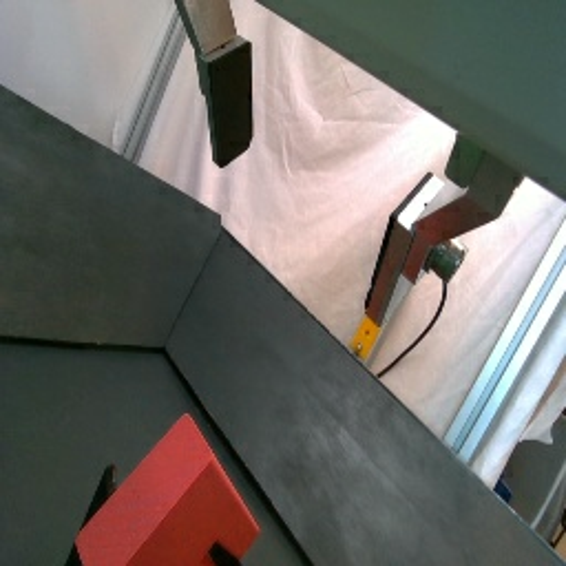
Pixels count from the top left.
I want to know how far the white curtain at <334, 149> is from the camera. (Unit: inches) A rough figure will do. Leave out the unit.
28
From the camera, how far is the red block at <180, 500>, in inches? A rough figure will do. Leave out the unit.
6
